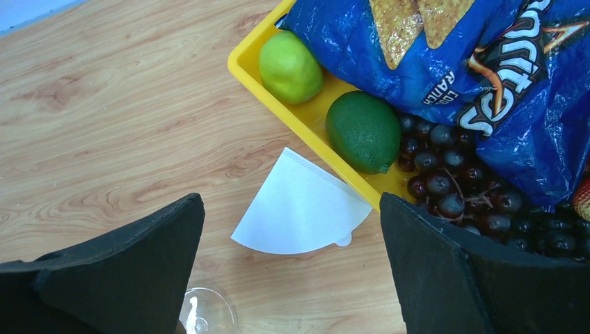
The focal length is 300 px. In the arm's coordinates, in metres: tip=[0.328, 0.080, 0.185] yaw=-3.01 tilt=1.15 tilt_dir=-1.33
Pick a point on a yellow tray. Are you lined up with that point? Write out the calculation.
Yellow tray: pixel (308, 131)
Going straight down, the gripper lands at: (327, 223)
Error right in the image ≈ -0.005 m
Error up in the image ≈ 0.077 m
Image right, in the arm's axes = (cos(yaw), sin(yaw)) = (cos(-3.01), sin(-3.01)) = (-0.991, -0.131)
Image up, in the arm's axes = (-sin(yaw), cos(yaw)) = (0.131, -0.991)
Move = error right × image right + error up × image up = -0.005 × (-0.991, -0.131) + 0.077 × (0.131, -0.991) = (0.015, -0.076) m
Goal = tip + move = (0.328, 0.080) + (0.015, -0.076) = (0.343, 0.004) m
Distance to move = √(0.015² + (-0.076)²) = 0.077 m
Lined up (within 0.02 m)? 0.077 ≥ 0.02, so no
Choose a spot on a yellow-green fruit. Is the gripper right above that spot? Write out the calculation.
Yellow-green fruit: pixel (291, 76)
Going straight down, the gripper lands at: (327, 223)
Error right in the image ≈ -0.020 m
Error up in the image ≈ 0.136 m
Image right, in the arm's axes = (cos(yaw), sin(yaw)) = (cos(-3.01), sin(-3.01)) = (-0.991, -0.131)
Image up, in the arm's axes = (-sin(yaw), cos(yaw)) = (0.131, -0.991)
Move = error right × image right + error up × image up = -0.020 × (-0.991, -0.131) + 0.136 × (0.131, -0.991) = (0.038, -0.132) m
Goal = tip + move = (0.328, 0.080) + (0.038, -0.132) = (0.366, -0.052) m
Distance to move = √(0.038² + (-0.132)²) = 0.137 m
Lined up (within 0.02 m)? 0.137 ≥ 0.02, so no
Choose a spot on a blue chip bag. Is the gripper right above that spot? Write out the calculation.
Blue chip bag: pixel (488, 73)
Going straight down, the gripper lands at: (327, 223)
Error right in the image ≈ 0.130 m
Error up in the image ≈ 0.093 m
Image right, in the arm's axes = (cos(yaw), sin(yaw)) = (cos(-3.01), sin(-3.01)) = (-0.991, -0.131)
Image up, in the arm's axes = (-sin(yaw), cos(yaw)) = (0.131, -0.991)
Move = error right × image right + error up × image up = 0.130 × (-0.991, -0.131) + 0.093 × (0.131, -0.991) = (-0.117, -0.109) m
Goal = tip + move = (0.328, 0.080) + (-0.117, -0.109) = (0.211, -0.029) m
Distance to move = √((-0.117)² + (-0.109)²) = 0.160 m
Lined up (within 0.02 m)? 0.160 ≥ 0.02, so no
